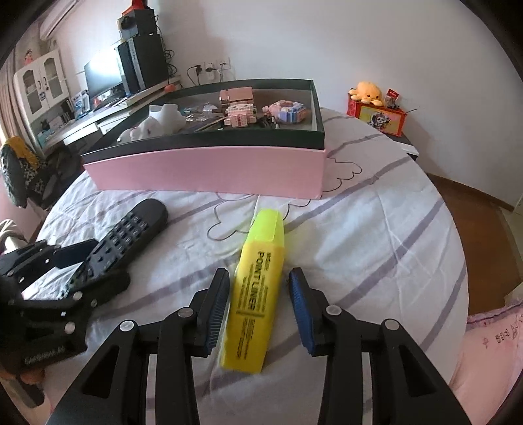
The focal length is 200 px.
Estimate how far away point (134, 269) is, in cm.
13.1
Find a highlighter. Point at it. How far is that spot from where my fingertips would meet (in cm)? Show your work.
Where the fingertips would meet: pixel (258, 279), depth ≈ 12.9 cm
Highlighter: pixel (256, 287), depth ≈ 10.2 cm
Ahead = object depth − fingertip depth = 10.2 − 12.9 = -2.7 cm
Right of the fingertips ≈ -0.1 cm
Down from the fingertips ≈ -0.3 cm
Total distance = √(ahead² + right² + down²) = √((-2.7)² + (-0.1)² + (-0.3)²) = 2.7 cm
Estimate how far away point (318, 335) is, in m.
0.068
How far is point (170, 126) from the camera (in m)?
0.244
